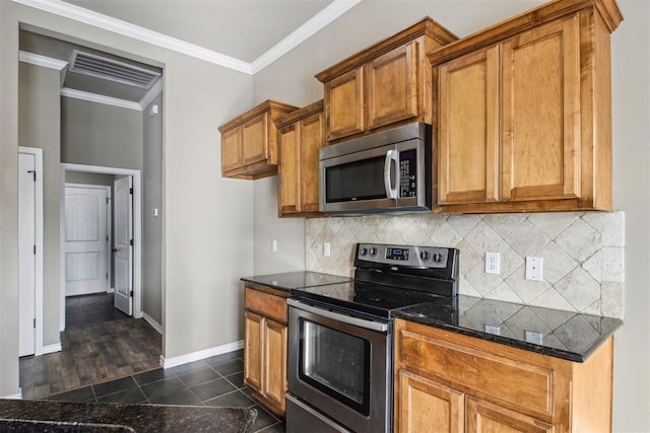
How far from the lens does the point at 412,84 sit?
192cm

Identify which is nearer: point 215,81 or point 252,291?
point 252,291

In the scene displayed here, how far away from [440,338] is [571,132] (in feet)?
3.18

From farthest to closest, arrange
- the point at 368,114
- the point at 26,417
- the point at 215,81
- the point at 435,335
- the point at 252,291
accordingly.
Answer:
the point at 215,81 > the point at 252,291 > the point at 368,114 > the point at 435,335 > the point at 26,417

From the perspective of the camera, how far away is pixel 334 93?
237 centimetres

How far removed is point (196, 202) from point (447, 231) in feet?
8.29

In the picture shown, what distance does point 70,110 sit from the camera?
16.1 ft

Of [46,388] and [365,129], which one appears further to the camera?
[46,388]

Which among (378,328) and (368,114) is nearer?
(378,328)

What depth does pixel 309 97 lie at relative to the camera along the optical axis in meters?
3.28

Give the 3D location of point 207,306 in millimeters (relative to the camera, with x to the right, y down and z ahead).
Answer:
(-1204, 928, 3762)

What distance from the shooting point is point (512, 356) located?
1.32m

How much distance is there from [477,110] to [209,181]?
9.22ft

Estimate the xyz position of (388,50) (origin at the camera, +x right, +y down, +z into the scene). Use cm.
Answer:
(35, -92, 203)

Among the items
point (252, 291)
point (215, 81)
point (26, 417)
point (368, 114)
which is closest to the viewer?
point (26, 417)

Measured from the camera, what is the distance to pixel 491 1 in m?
2.01

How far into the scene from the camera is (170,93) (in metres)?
3.52

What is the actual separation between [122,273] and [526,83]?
19.2ft

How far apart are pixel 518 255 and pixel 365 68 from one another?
4.40 feet

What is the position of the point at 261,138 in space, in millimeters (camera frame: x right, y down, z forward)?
(-553, -682, 3195)

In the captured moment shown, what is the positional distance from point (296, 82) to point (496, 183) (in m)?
2.37

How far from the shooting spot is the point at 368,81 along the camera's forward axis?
2.15 metres

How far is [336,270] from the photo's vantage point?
2926 millimetres
